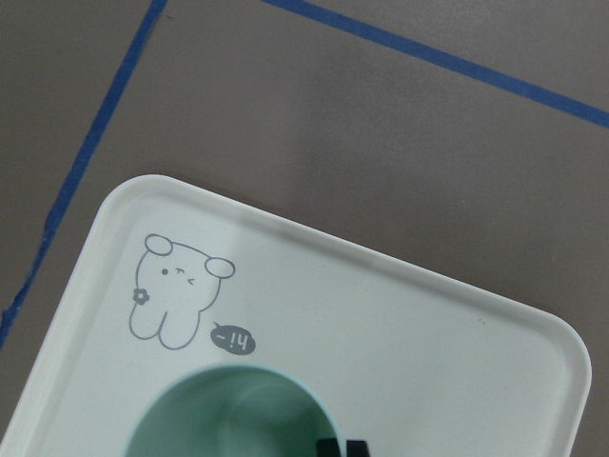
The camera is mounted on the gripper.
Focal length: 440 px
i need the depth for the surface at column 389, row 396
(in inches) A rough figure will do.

10 in

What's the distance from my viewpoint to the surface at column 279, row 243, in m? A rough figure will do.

0.28 m

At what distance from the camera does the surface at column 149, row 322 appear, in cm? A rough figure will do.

27 cm

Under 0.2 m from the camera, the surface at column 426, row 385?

nope

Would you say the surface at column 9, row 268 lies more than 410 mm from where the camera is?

nope

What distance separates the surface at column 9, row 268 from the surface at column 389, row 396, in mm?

254 mm

